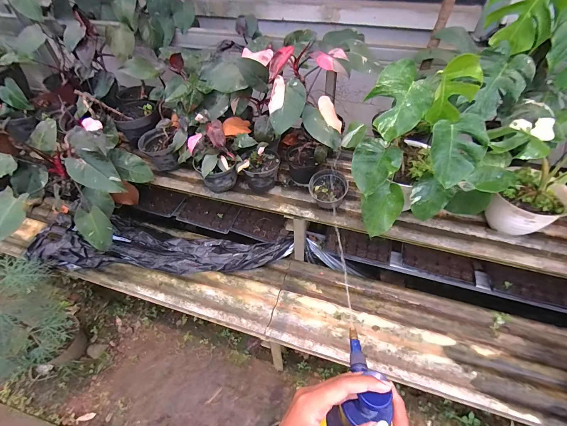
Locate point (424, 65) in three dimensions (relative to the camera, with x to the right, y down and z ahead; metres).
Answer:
(0.501, -0.525, 1.027)

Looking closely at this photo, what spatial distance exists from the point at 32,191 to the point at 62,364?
86.4 centimetres

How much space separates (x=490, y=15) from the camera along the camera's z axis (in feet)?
2.869

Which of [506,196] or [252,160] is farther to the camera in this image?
[252,160]

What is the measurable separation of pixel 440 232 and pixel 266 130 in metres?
0.715

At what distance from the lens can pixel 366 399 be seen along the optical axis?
27.2 centimetres

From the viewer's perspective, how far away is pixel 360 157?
810 millimetres

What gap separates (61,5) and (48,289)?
56.05 inches

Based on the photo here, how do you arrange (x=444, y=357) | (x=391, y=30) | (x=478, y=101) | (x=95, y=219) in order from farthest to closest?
(x=391, y=30) → (x=95, y=219) → (x=444, y=357) → (x=478, y=101)

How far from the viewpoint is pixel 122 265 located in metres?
1.291

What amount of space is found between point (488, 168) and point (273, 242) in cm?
81.2

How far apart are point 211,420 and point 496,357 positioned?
1145 millimetres

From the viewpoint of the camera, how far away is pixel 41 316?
1.145m

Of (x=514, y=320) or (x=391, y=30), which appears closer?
(x=514, y=320)

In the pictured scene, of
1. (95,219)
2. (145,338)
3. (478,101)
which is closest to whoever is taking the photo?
(478,101)

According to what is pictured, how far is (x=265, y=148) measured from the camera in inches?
41.68

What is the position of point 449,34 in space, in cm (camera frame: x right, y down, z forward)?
(53.9, -58.1, 93.8)

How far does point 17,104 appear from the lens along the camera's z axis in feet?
4.685

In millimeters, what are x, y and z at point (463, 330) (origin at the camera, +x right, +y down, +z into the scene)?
(652, 425, 1046)

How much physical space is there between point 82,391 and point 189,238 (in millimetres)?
863

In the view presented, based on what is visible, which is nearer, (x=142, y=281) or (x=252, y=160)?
(x=252, y=160)

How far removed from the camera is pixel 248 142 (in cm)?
101.2

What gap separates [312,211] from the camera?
103.7 centimetres
